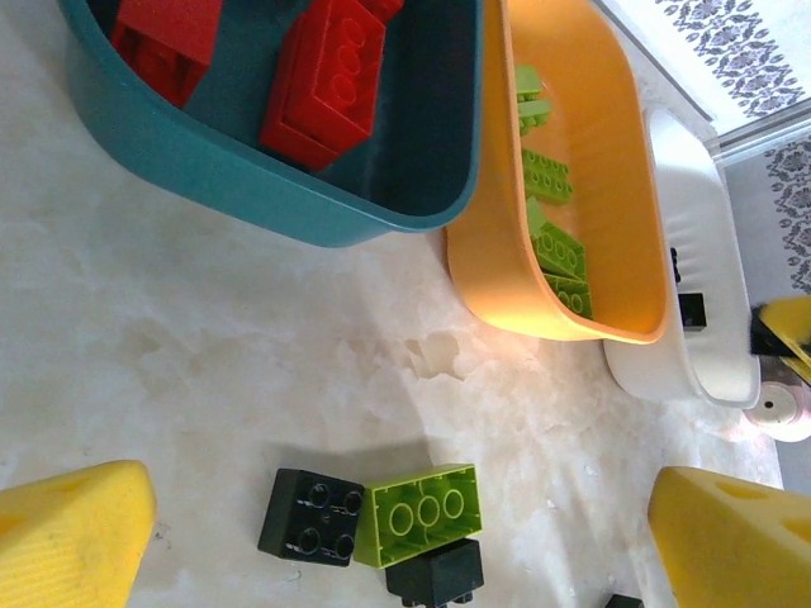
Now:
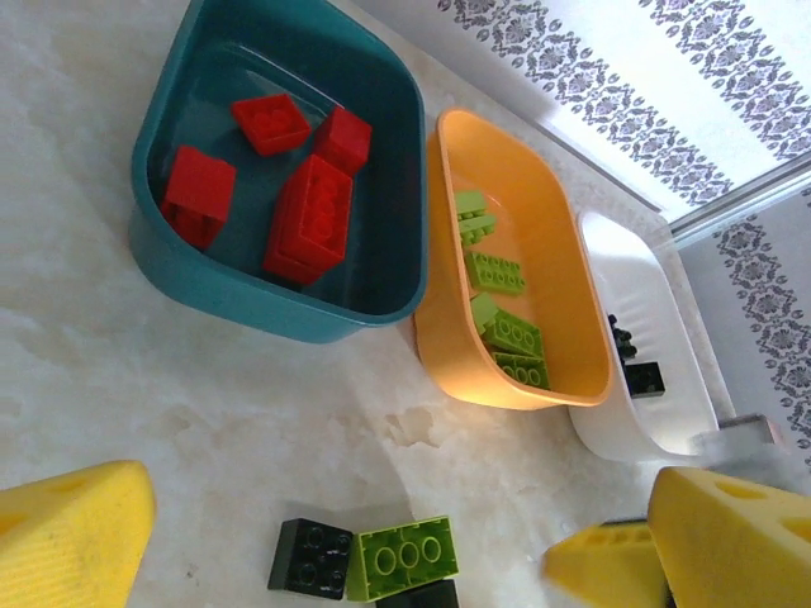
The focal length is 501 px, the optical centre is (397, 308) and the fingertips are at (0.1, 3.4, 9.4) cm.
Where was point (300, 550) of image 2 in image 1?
[301, 508]
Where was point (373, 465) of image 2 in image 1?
[388, 400]
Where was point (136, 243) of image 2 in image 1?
[76, 87]
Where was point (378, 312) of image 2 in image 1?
[413, 211]
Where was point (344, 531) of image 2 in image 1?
[354, 485]
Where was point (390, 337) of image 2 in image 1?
[416, 244]
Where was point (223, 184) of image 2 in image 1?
[206, 11]
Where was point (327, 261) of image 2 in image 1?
[347, 138]
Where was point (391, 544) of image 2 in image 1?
[408, 499]
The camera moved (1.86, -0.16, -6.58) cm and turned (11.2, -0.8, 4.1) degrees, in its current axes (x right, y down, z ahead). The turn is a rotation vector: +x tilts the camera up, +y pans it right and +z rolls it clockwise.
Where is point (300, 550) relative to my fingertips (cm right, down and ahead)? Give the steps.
Same point in image 1: (301, 508)
Lens distortion: small
Without the rotation = (301, 508) rotated by (-11.2, 0.8, -4.1) degrees = (318, 639)
Disparity in y = 639 - 550 = 89 px
Pixels from centre = 639 - 308 = 331 px
Depth = (focal length * move down - pixels from centre * move ahead) / disparity = (501 * (-0.16) - 331 * (-6.58)) / 89 = (-80.16 - (-2177.98)) / 89 = 2097.82 / 89 = 23.6 cm
Right of the camera = (x - centre x) * depth / focal length = (300 - 397) * 23.6 / 501 = -4.6 cm
Down from the camera = (y - centre y) * depth / focal length = (550 - 308) * 23.6 / 501 = 11.4 cm
Offset = (right, down, depth) - fingertips = (-4.6, 11.4, 23.6) - (0.1, 3.4, 9.4) = (-4.7, 8.0, 14.2) cm
Between the fingers? no
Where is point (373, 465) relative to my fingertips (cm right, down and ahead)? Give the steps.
Same point in image 1: (388, 400)
Lens distortion: small
Without the rotation = (388, 400) rotated by (-11.2, 0.8, -4.1) degrees = (405, 507)
Disparity in y = 507 - 465 = 42 px
Pixels from centre = 507 - 308 = 199 px
Depth = (focal length * move down - pixels from centre * move ahead) / disparity = (501 * (-0.16) - 199 * (-6.58)) / 42 = (-80.16 - (-1309.42)) / 42 = 1229.26 / 42 = 29.3 cm
Right of the camera = (x - centre x) * depth / focal length = (373 - 397) * 29.3 / 501 = -1.4 cm
Down from the camera = (y - centre y) * depth / focal length = (465 - 308) * 29.3 / 501 = 9.2 cm
Offset = (right, down, depth) - fingertips = (-1.4, 9.2, 29.3) - (0.1, 3.4, 9.4) = (-1.5, 5.8, 19.9) cm
Between the fingers? no
